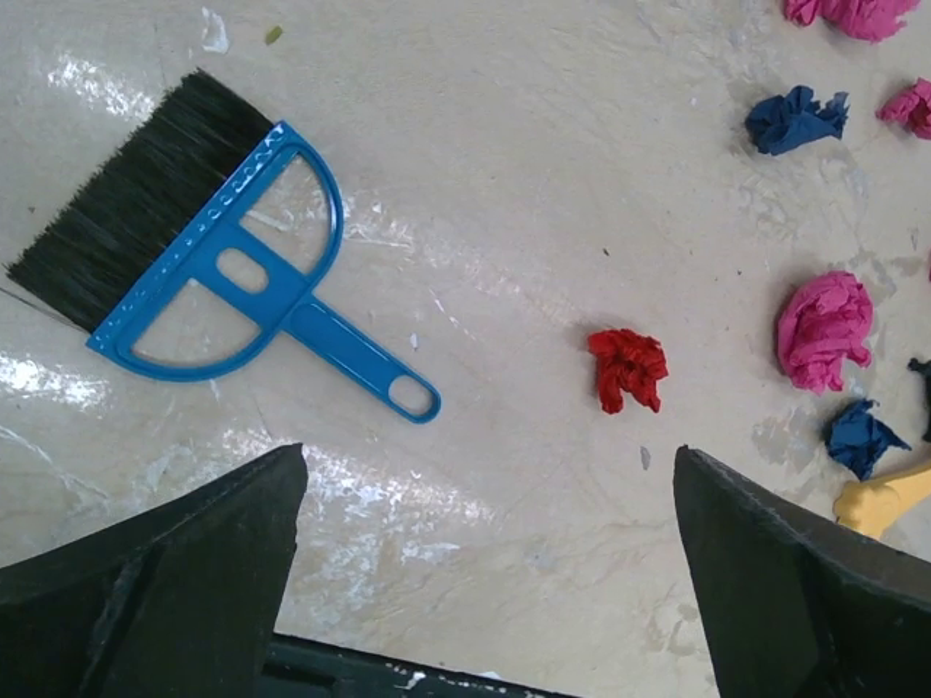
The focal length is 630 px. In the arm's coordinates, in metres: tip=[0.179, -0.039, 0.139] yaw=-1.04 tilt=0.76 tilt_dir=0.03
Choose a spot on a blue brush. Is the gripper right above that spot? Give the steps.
Blue brush: pixel (108, 265)
Spot straight below the gripper: (372, 355)
Gap right in the picture ≈ -0.093 m
Gap up in the picture ≈ 0.039 m
Picture right, in the arm's axes = (cos(yaw), sin(yaw)) = (cos(-1.04), sin(-1.04)) = (0.506, -0.862)
Picture up, in the arm's axes = (-sin(yaw), cos(yaw)) = (0.862, 0.506)
Move = gap right × picture right + gap up × picture up = -0.093 × (0.506, -0.862) + 0.039 × (0.862, 0.506) = (-0.013, 0.100) m
New position = tip + move = (0.179, -0.039) + (-0.013, 0.100) = (0.166, 0.061) m
Length of the move = √((-0.013)² + 0.100²) = 0.101 m
Lined up (within 0.02 m)? 0.101 ≥ 0.02, so no
